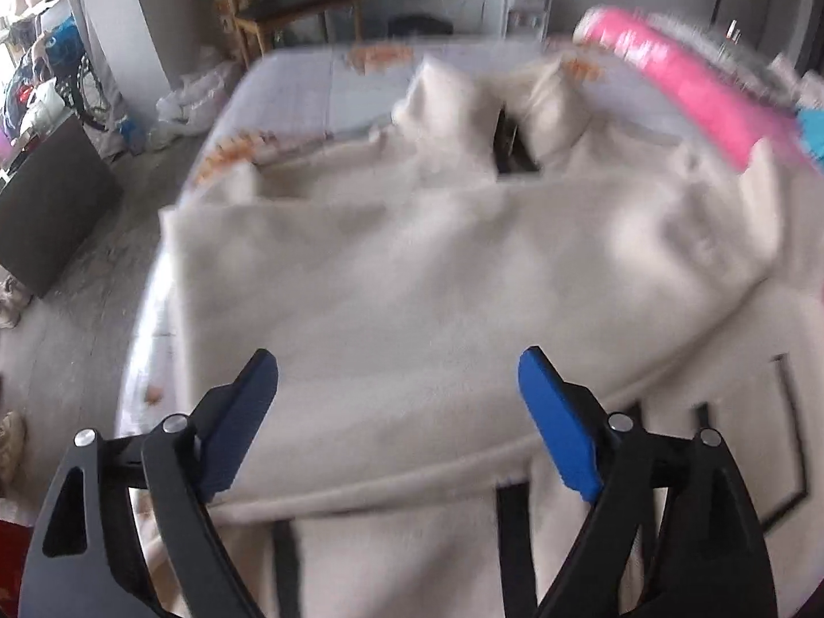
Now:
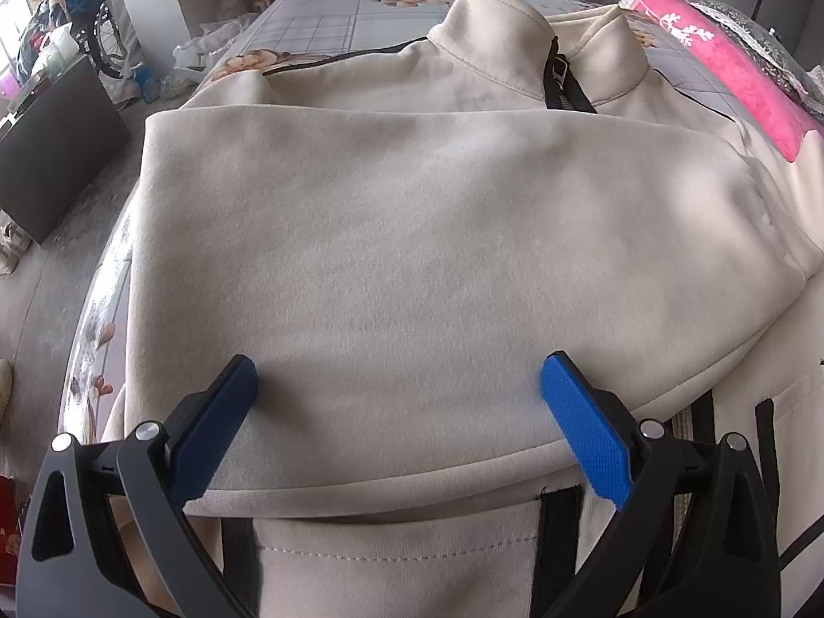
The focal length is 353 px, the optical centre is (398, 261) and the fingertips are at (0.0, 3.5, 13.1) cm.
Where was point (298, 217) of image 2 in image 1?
[302, 295]
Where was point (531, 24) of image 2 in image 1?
[479, 101]
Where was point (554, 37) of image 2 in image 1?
[502, 107]
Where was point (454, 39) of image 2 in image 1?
[415, 120]
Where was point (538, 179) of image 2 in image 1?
[487, 247]
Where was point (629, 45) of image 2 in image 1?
[570, 102]
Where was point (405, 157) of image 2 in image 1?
[381, 238]
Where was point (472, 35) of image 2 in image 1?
[429, 117]
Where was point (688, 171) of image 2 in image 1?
[622, 218]
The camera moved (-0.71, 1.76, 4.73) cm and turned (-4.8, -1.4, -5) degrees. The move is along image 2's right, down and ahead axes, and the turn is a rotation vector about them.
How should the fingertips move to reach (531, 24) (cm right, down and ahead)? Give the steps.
In image 1: (479, 101)
Lens distortion: too large to triangulate
Depth ≈ 16.9 cm
Right of the camera ≈ 8.1 cm
Down from the camera ≈ -14.5 cm
Offset = (right, down, depth) - fingertips = (8.1, -14.5, 16.9) - (0.0, 3.5, 13.1) = (8.1, -18.0, 3.8) cm
If I closed now, would that point be between the fingertips? no
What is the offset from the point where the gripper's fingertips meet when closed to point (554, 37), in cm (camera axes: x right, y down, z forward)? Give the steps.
In image 1: (502, 107)
Lens distortion: too large to triangulate
Depth ≈ 17.8 cm
Right of the camera ≈ 10.1 cm
Down from the camera ≈ -14.5 cm
Offset = (right, down, depth) - fingertips = (10.1, -14.5, 17.8) - (0.0, 3.5, 13.1) = (10.1, -18.0, 4.7) cm
If I closed now, would that point be between the fingertips? no
